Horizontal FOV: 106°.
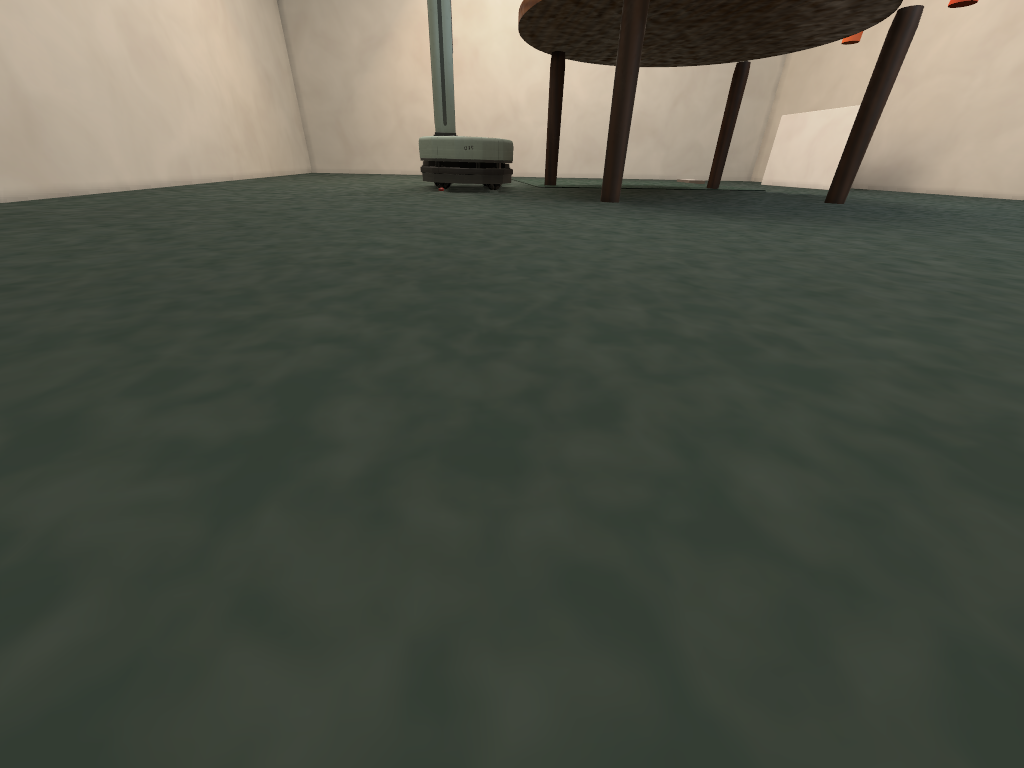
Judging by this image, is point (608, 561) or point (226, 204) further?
point (226, 204)

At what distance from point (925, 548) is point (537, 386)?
209 millimetres

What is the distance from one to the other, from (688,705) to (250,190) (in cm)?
231.2

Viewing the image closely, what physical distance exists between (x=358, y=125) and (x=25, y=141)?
3081mm

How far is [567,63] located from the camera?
3.792m

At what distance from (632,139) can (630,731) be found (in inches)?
200.33

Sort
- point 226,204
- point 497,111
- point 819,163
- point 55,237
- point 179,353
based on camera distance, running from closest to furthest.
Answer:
1. point 179,353
2. point 55,237
3. point 226,204
4. point 819,163
5. point 497,111

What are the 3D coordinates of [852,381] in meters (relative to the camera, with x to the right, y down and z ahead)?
(0.262, -0.002, 0.299)

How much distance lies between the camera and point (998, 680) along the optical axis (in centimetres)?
12.5

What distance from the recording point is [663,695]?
119mm

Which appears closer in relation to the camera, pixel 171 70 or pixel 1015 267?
pixel 1015 267

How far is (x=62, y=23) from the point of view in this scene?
1.391 m

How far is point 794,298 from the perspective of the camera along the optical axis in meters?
0.487

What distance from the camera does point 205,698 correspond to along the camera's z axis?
11.6cm

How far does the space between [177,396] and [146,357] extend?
8.7cm

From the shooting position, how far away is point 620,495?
7.52 inches

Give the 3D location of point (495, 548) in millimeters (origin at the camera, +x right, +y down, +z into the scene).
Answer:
(-7, 69, 163)

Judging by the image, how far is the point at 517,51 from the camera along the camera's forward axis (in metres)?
3.689

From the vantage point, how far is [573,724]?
0.113m

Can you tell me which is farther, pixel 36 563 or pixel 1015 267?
pixel 1015 267

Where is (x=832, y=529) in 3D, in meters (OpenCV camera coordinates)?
(0.145, 0.066, 0.176)

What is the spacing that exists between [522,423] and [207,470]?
17.0 cm

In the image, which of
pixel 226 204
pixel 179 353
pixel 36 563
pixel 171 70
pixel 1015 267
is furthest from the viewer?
pixel 171 70
